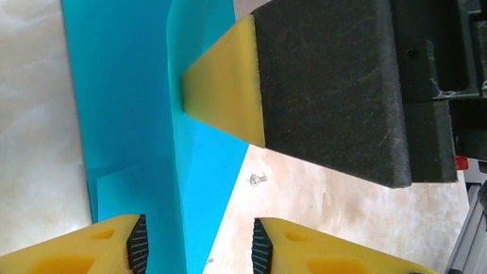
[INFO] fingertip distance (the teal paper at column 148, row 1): 10.5 centimeters
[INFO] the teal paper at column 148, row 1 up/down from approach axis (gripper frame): up: 3.9 centimeters
